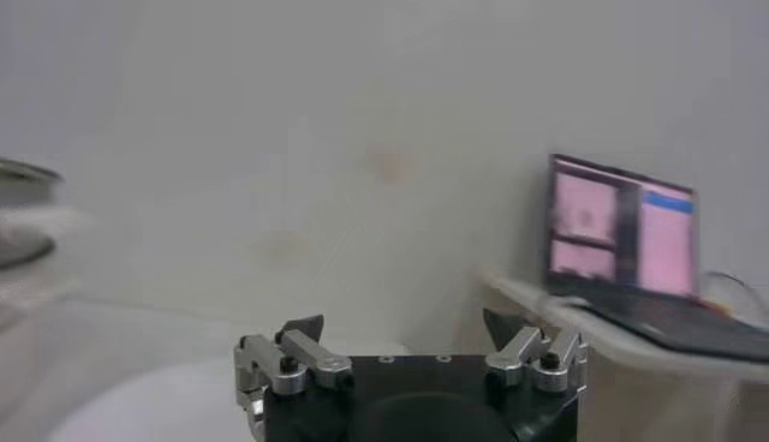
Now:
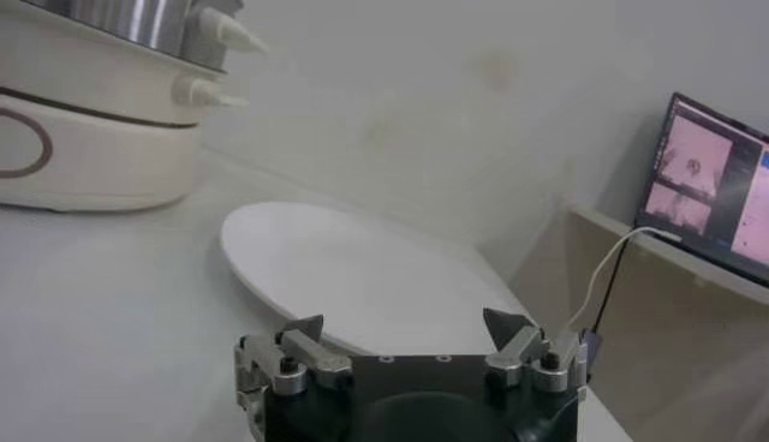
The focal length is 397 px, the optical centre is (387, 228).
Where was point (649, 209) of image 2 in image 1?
[556, 267]
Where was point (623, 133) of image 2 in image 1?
[516, 197]
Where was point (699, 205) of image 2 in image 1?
[601, 253]
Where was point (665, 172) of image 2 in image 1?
[560, 228]
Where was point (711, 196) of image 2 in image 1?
[610, 241]
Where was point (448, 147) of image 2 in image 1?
[348, 245]
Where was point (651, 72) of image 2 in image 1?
[526, 137]
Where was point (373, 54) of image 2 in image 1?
[250, 171]
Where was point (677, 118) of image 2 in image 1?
[559, 176]
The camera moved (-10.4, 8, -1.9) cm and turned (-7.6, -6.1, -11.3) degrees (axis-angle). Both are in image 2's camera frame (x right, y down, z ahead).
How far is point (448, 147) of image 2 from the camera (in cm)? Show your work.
In image 1: (348, 245)
Lens distortion: small
With the camera's turn undone = (348, 245) rotated by (7.6, 6.1, 11.3) degrees = (393, 189)
Parallax in x = 393 − 448 = -55 px
Pixels from centre = 393 − 387 = 6 px
Depth = (focal length × move right − pixels from centre × move ahead) / parallax = (397 × (-10.4) − 6 × (-1.9)) / (-55) = (-4128.8 − (-11.4)) / (-55) = -4117.4 / (-55) = 74.9 cm
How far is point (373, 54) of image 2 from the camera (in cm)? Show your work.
In image 1: (250, 171)
Lens distortion: small
With the camera's turn undone = (250, 171) rotated by (7.6, 6.1, 11.3) degrees = (311, 97)
Parallax in x = 311 − 373 = -62 px
Pixels from centre = 311 − 387 = -76 px
Depth = (focal length × move right − pixels from centre × move ahead) / parallax = (397 × (-10.4) − (-76) × (-1.9)) / (-62) = (-4128.8 − 144.4) / (-62) = -4273.2 / (-62) = 68.9 cm
